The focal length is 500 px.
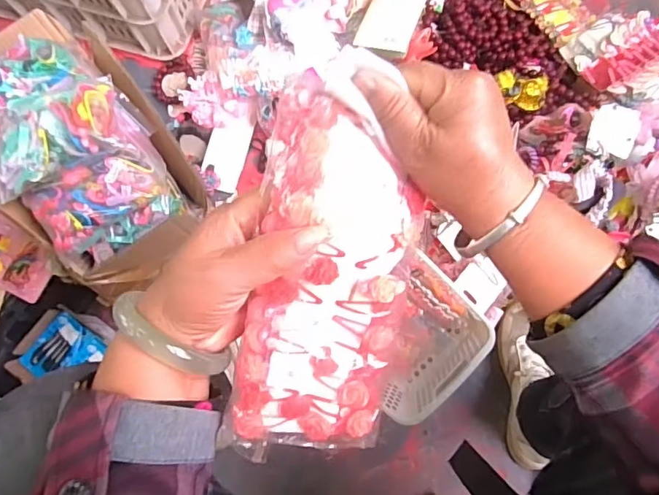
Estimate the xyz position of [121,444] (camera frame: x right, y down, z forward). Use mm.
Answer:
(-107, 102, 264)

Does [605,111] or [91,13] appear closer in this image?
[605,111]

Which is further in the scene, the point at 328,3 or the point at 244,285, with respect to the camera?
the point at 328,3

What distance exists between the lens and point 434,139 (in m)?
0.259

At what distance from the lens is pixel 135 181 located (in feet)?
1.837

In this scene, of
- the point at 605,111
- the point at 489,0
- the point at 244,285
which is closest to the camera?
the point at 244,285

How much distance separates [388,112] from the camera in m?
0.265

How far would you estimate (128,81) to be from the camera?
24.14 inches

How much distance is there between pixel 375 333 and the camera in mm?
305

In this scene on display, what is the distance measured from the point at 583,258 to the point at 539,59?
2.260 feet

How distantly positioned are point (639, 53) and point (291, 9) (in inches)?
22.74

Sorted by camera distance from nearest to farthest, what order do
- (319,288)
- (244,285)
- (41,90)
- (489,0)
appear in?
1. (244,285)
2. (319,288)
3. (41,90)
4. (489,0)

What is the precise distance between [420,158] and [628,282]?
13.0cm

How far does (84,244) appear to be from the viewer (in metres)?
0.570

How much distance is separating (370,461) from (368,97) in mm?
635

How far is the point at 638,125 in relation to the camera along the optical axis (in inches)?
29.75

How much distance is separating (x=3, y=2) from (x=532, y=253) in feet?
3.278

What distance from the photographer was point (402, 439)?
75.9cm

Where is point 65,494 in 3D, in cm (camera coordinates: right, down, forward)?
(-13.4, 12.6, 26.2)

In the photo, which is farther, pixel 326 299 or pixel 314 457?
pixel 314 457

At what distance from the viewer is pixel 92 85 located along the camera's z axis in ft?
1.833

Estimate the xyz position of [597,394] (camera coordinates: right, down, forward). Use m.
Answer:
(0.154, 0.085, 0.283)

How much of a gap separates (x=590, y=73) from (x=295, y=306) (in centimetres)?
74.7
